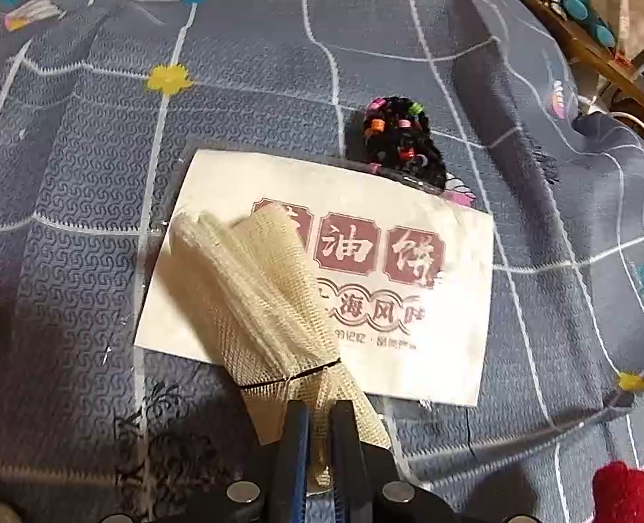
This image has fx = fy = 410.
Are the camera and point (296, 407) separated by more than 4.6 cm? Write 1 for yes and 0 for no. 1
How far off is point (193, 488) from whoever took this picture? Round it. 13 cm.
Which is the far one, point (483, 199) or point (367, 4)? Point (367, 4).
